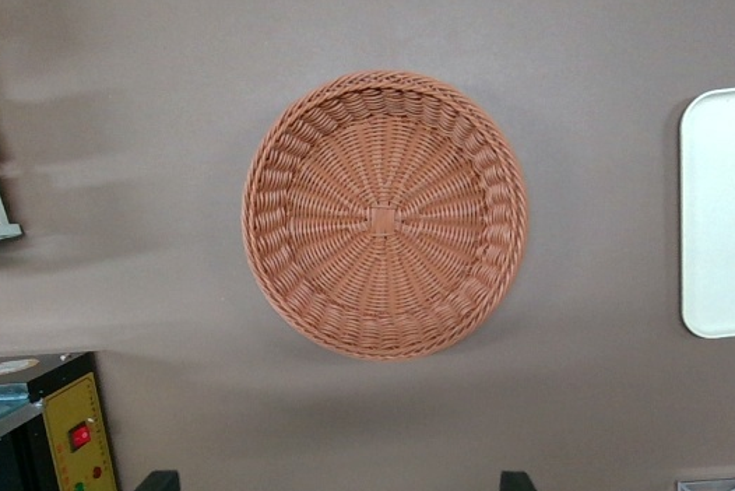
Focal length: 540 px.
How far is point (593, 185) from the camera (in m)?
0.59
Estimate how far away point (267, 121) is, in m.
0.59
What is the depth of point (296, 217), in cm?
60.2
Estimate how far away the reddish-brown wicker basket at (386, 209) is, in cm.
54.6
